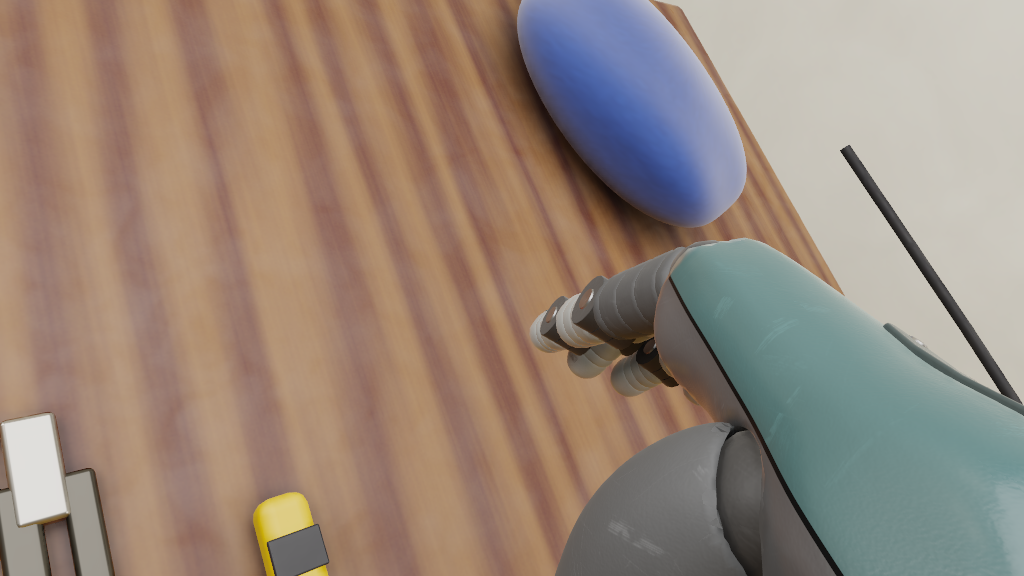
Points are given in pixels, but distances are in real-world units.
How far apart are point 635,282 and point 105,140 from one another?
1.181ft

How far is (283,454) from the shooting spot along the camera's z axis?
0.356m

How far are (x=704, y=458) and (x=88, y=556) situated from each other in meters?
0.300

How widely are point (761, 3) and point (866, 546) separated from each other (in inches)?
67.87

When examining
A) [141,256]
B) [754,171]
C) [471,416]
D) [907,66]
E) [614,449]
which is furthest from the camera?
[907,66]

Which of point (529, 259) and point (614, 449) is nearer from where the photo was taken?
point (614, 449)

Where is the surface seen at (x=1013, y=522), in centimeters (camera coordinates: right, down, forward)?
(4.9, 2.3, 6.3)

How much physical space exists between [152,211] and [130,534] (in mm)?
178

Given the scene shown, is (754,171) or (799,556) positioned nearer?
(799,556)

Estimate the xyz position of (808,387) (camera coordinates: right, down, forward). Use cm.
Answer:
(4.0, 1.4, 8.9)

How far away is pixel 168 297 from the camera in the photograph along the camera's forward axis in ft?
1.183

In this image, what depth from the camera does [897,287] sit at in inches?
54.73

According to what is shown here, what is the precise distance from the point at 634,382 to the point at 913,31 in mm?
1438

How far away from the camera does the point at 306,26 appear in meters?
0.509

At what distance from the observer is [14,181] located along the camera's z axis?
1.133ft

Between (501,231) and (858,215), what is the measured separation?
1.199m

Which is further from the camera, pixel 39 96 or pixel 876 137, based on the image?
pixel 876 137

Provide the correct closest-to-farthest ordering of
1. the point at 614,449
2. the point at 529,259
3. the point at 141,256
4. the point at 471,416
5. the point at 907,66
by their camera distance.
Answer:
the point at 141,256 → the point at 471,416 → the point at 614,449 → the point at 529,259 → the point at 907,66

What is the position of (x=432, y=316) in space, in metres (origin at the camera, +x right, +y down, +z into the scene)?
(-0.055, 0.020, 0.449)

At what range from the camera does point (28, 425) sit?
0.964ft

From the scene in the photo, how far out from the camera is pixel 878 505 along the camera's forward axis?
0.071 metres

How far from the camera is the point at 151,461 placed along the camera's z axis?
1.053ft

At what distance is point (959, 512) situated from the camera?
6.6 cm
